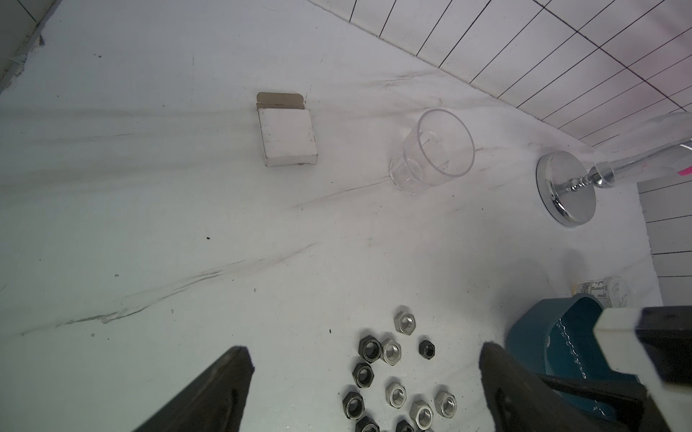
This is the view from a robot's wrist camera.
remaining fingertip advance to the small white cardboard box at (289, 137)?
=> 235 millimeters.
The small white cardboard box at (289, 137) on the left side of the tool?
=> Yes.
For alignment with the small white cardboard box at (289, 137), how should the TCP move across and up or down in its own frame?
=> 78 millimeters left / 36 millimeters up.
